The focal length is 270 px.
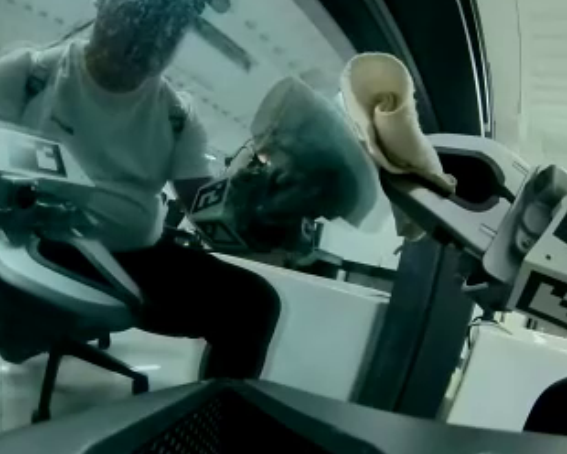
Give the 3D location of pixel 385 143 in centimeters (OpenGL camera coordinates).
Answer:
(6.8, 5.5, -18.4)

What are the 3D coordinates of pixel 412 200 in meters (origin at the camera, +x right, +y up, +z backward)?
(0.096, 0.020, -0.204)

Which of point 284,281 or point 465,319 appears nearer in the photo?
point 465,319

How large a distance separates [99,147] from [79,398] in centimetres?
71.6

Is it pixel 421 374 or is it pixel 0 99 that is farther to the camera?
pixel 421 374

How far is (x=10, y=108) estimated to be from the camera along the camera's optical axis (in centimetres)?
29.8

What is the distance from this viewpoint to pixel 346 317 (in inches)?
28.45

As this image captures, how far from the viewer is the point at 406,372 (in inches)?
24.11

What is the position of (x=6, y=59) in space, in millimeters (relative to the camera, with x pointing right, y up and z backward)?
(-423, 289, -275)

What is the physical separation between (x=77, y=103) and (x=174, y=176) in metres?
0.256

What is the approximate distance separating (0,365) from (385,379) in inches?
43.65

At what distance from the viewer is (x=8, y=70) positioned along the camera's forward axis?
0.914 feet

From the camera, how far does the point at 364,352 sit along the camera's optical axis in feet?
2.214

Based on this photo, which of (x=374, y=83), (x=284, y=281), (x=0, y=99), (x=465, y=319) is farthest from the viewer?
(x=284, y=281)

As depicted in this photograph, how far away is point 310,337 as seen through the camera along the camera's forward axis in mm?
766

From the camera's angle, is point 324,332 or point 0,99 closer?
point 0,99

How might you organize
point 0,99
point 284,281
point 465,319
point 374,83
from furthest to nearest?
point 284,281 > point 465,319 > point 0,99 > point 374,83

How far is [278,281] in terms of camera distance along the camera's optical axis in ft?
2.839

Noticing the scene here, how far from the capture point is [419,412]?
0.573m

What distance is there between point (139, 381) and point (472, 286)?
1.009 m

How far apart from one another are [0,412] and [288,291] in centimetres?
86.9

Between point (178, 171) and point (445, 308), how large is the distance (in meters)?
0.693

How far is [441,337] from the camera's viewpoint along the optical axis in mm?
601
